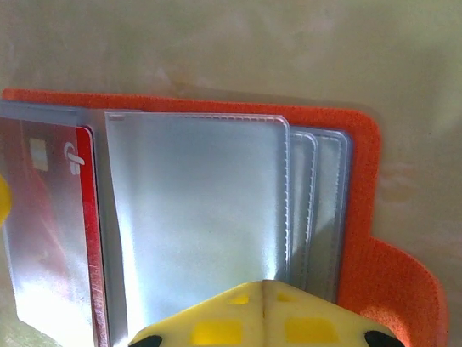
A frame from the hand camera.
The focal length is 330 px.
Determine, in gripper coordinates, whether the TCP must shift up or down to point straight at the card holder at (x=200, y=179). Move the gripper up.
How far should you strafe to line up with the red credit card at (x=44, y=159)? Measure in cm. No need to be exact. About 8 centimetres to the left.
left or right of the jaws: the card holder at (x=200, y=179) From what I can see, left.
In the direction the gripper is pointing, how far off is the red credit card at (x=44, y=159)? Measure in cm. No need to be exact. Looks like 4 centimetres.
